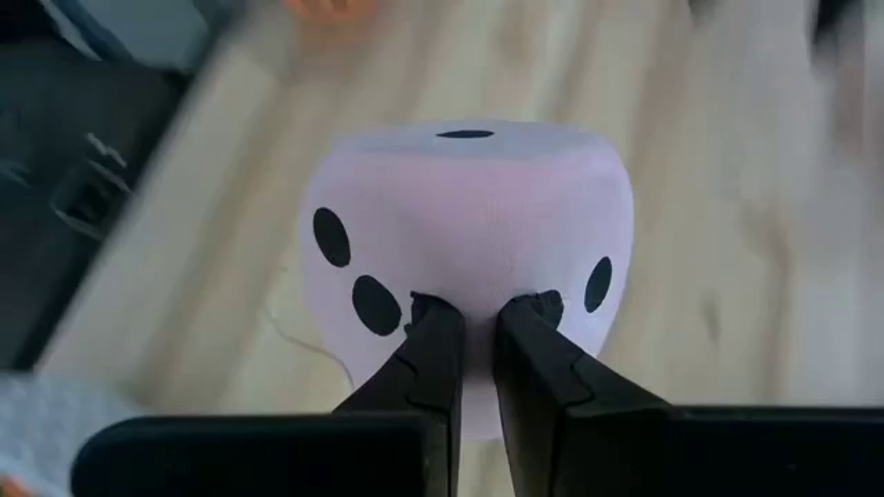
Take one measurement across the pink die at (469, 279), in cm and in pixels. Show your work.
Actual size ~ 9.7 cm
Edge pixels: (305, 279), (625, 279)
Size in the image = 625 - 305 = 320 px
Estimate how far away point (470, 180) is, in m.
0.096
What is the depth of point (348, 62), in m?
0.385
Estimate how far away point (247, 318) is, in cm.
32.5
